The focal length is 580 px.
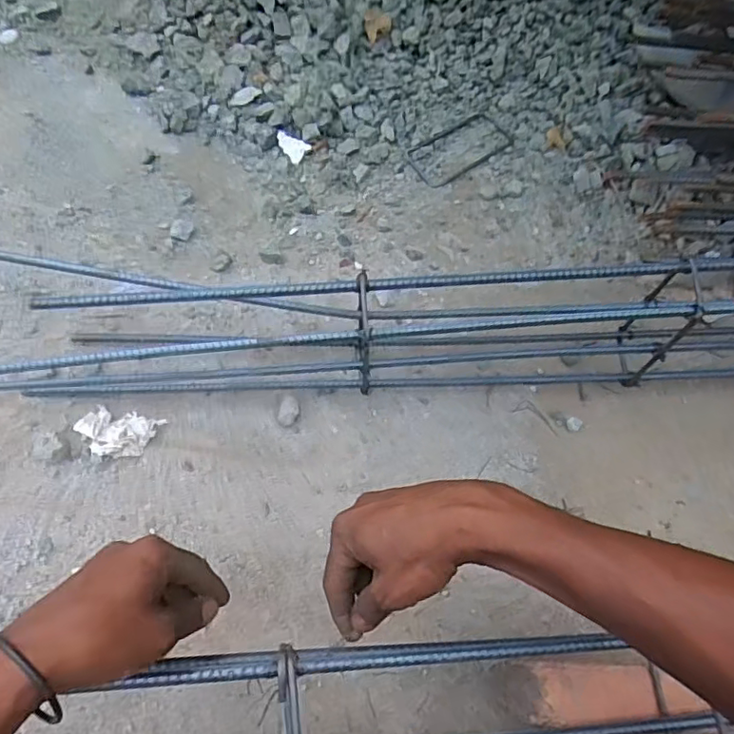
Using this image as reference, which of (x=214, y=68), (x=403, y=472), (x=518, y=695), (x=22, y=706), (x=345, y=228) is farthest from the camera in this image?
(x=214, y=68)

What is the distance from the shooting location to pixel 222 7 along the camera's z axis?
2.671ft

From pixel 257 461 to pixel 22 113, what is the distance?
0.566m

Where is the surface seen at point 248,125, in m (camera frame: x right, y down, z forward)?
(-0.156, -0.317, 0.758)

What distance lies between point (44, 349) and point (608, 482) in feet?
1.965

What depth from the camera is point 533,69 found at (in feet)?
2.754

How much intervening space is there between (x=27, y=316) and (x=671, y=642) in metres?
0.638

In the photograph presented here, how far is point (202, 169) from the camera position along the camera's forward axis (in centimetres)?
73.3

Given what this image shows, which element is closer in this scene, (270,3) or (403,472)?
(403,472)

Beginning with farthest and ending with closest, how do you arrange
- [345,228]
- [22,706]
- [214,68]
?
[214,68]
[345,228]
[22,706]

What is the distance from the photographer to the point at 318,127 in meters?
0.765

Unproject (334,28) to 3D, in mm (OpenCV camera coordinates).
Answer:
(-46, -480, 817)

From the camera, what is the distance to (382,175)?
2.473ft

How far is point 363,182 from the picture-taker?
0.745 meters

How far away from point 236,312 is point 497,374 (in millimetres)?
300

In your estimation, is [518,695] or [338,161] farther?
[338,161]

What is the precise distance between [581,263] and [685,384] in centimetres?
18.9

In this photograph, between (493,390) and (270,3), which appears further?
(270,3)

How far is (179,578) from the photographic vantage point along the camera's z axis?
353mm

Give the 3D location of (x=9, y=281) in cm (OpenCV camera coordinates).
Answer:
(-38.8, -9.2, 62.7)

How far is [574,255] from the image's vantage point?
72.2cm

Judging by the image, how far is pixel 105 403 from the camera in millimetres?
582

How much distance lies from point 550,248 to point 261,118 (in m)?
0.412
